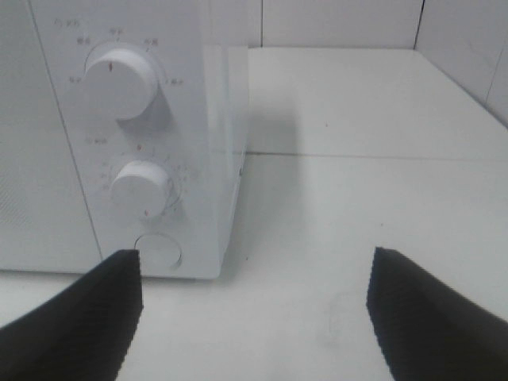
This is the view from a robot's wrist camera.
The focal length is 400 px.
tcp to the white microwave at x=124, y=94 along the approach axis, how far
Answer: 12.4 centimetres from the fingertips.
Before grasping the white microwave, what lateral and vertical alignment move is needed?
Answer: Translate 7.0 centimetres left and 3.5 centimetres up.
